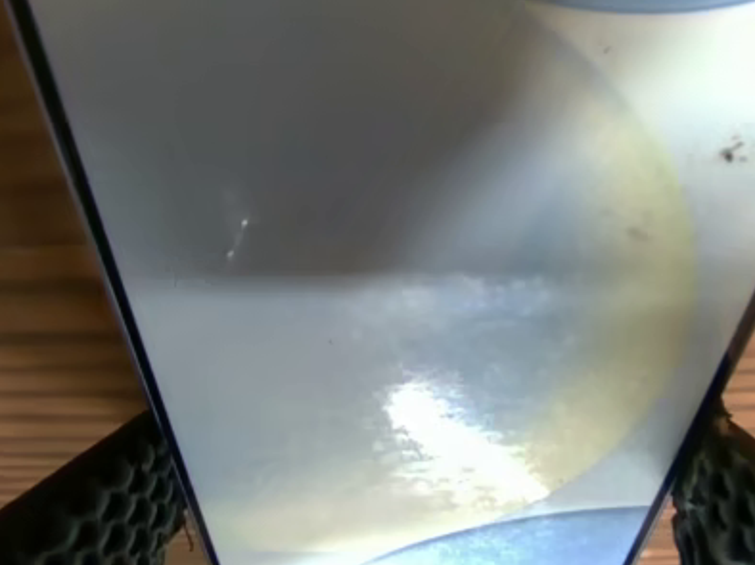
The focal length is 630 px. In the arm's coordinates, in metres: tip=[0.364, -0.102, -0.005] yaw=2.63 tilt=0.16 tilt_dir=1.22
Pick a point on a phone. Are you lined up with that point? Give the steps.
Phone: pixel (455, 108)
Where the gripper would land: (397, 444)
Offset right in the image ≈ 0.006 m
Offset up in the image ≈ 0.057 m
Image right, in the arm's axes = (cos(yaw), sin(yaw)) = (cos(2.63), sin(2.63)) = (-0.872, 0.490)
Image up, in the arm's axes = (-sin(yaw), cos(yaw)) = (-0.490, -0.872)
Move = offset right · image right + offset up · image up = 0.006 · (-0.872, 0.490) + 0.057 · (-0.490, -0.872) = (-0.033, -0.047) m
New position = tip + move = (0.364, -0.102) + (-0.033, -0.047) = (0.331, -0.149) m
Distance to move = √((-0.033)² + (-0.047)²) = 0.057 m
Lined up (within 0.02 m)? 0.057 ≥ 0.02, so no
